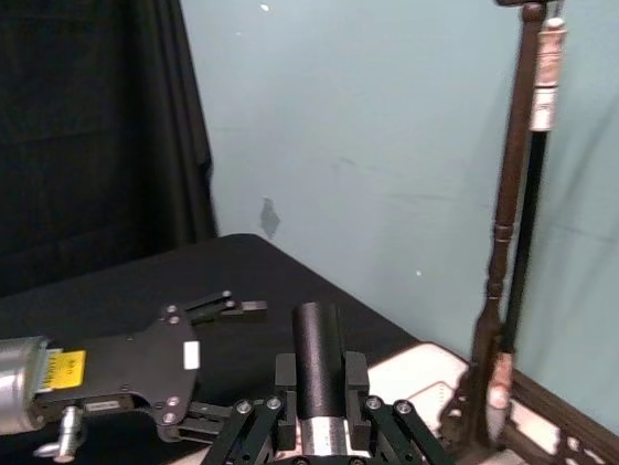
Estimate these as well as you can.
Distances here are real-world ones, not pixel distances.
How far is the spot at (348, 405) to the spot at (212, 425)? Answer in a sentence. The 3D distance between the spot at (348, 405) and the spot at (212, 425) comes to 14.1 centimetres.
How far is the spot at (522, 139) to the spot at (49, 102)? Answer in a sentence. The 3D distance between the spot at (522, 139) and the spot at (49, 102) comes to 81.0 centimetres.
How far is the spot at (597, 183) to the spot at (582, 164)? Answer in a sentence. The 3D distance between the spot at (597, 183) and the spot at (582, 164) comes to 1.7 centimetres.
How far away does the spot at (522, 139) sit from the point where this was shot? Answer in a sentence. In this image, the depth of the spot at (522, 139) is roughly 23.5 centimetres.
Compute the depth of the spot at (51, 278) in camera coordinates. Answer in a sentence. The distance from the camera to the spot at (51, 278) is 84.6 centimetres.
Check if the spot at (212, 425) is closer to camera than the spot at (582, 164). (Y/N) Y
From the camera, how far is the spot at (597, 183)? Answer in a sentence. As far as I can tell, the spot at (597, 183) is 30.7 centimetres from the camera.
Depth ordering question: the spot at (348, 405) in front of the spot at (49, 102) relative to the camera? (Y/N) Y
